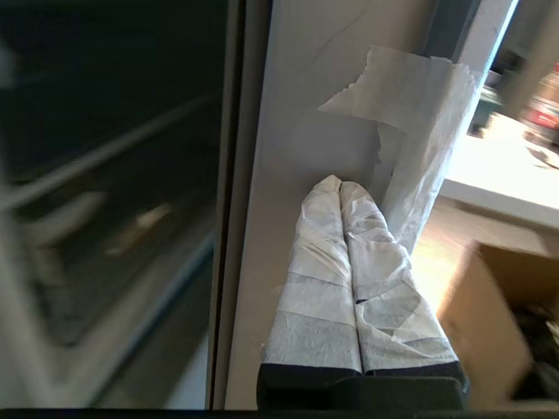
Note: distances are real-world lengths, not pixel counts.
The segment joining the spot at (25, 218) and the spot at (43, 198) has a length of 2.3 cm.
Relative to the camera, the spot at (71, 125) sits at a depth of 34.5 cm.
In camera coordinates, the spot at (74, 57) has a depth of 32.9 cm.
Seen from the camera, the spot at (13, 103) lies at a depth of 28.6 cm.
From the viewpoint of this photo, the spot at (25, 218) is 31.7 cm away.
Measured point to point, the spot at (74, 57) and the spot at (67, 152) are 8.0 cm apart.
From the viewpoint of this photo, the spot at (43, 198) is 33.1 cm away.
